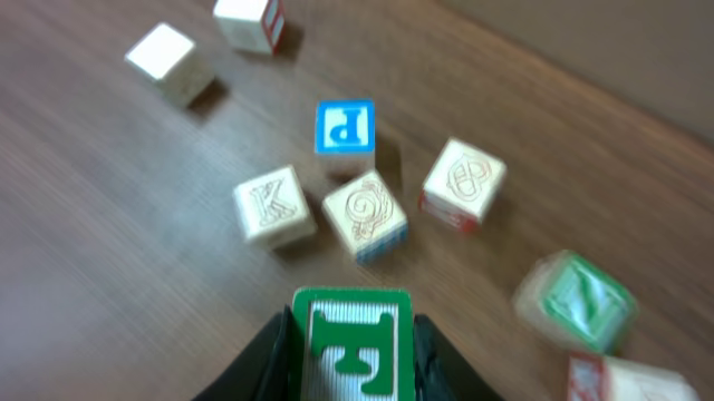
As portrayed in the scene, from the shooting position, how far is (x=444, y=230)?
198mm

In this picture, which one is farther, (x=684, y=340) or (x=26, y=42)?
(x=26, y=42)

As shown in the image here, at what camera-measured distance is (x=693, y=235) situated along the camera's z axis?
19.1 cm

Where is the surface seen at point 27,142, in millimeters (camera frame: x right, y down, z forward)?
(-209, -37, 229)

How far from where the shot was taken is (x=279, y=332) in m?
0.081

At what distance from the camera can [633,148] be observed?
20.8cm

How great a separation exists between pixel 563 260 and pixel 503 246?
0.108ft

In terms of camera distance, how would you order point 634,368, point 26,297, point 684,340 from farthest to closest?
point 26,297
point 684,340
point 634,368

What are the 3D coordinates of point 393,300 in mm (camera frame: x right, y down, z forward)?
(10, 24, 87)

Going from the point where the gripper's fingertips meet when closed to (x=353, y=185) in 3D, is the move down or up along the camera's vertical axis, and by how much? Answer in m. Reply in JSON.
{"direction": "up", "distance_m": 0.042}

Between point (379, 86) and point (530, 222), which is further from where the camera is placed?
point (379, 86)

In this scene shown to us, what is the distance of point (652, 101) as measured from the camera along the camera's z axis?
0.693 feet

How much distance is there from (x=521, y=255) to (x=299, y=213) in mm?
119

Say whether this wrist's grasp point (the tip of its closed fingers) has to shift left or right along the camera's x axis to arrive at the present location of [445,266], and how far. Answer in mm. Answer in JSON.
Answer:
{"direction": "right", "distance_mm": 49}

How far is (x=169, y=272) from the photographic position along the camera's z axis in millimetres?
198

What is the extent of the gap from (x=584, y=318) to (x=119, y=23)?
0.337 metres

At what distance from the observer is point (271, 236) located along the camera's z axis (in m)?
0.179

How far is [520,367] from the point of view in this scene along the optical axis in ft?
0.573

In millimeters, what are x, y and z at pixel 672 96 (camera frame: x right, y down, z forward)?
(187, -61, 211)

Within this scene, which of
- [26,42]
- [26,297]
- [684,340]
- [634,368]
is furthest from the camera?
[26,42]

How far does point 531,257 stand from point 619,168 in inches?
3.02

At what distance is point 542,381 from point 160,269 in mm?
205

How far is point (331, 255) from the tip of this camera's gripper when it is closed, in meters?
0.103

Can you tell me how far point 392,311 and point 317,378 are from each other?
0.023 metres

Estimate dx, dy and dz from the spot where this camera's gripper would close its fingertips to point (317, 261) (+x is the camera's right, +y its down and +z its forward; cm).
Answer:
(-1.9, -0.2, 10.1)

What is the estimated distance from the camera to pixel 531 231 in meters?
0.196

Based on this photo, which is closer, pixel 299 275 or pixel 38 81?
pixel 299 275
